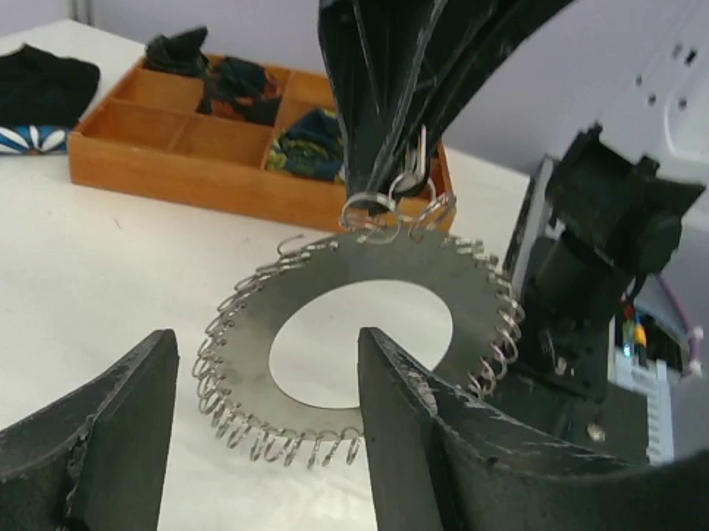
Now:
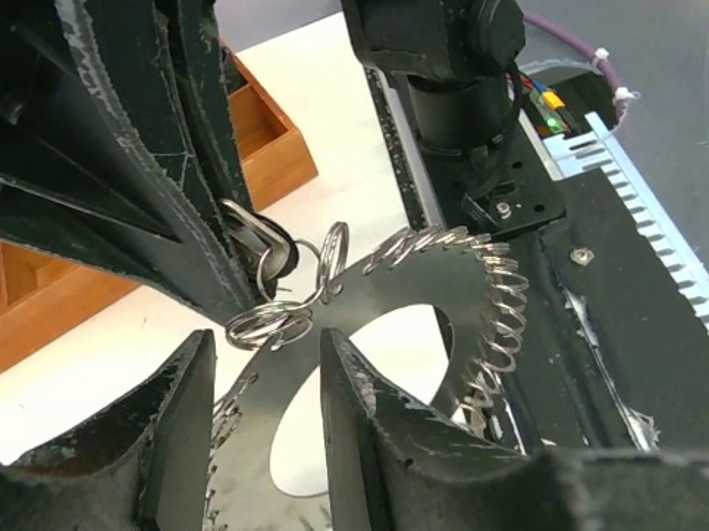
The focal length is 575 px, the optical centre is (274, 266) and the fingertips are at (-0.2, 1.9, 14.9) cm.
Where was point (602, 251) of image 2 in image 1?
[611, 441]
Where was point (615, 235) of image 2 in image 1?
[628, 440]
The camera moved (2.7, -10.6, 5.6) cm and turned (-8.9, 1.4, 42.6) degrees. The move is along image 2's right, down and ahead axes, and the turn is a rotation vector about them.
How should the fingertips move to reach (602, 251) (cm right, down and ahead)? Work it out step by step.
Same point in image 1: (611, 441)
Lens distortion: small
Corrected for the turn = (611, 441) rotated by (8.9, -1.4, -42.6) degrees = (591, 92)
Disparity in y = 92 - 251 = -159 px
Pixels from centre = 92 - 266 = -174 px
Depth = (focal length * move down - pixels from centre * move ahead) / disparity = (575 * (-10.6) - (-174) * 5.6) / (-159) = (-6095 - (-974.4)) / (-159) = -5120.6 / (-159) = 32.2 cm
Right of the camera: about 18.5 cm
Down from the camera: about -0.8 cm
From the fingertips = (right, down, depth) - fingertips = (18.5, -0.8, 32.2) - (-0.2, 1.9, 14.9) = (18.7, -2.7, 17.3) cm
Between the fingers? no
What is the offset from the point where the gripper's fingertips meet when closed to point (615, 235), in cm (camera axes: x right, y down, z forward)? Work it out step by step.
Same point in image 1: (628, 440)
Lens distortion: small
Corrected for the turn = (628, 440) rotated by (8.9, -1.4, -42.6) degrees = (603, 79)
Disparity in y = 79 - 235 = -156 px
Pixels from centre = 79 - 266 = -187 px
Depth = (focal length * move down - pixels from centre * move ahead) / disparity = (575 * (-10.6) - (-187) * 5.6) / (-156) = (-6095 - (-1047.2)) / (-156) = -5047.8 / (-156) = 32.4 cm
Right of the camera: about 19.5 cm
Down from the camera: about -1.7 cm
From the fingertips = (right, down, depth) - fingertips = (19.5, -1.7, 32.4) - (-0.2, 1.9, 14.9) = (19.7, -3.6, 17.5) cm
Between the fingers? no
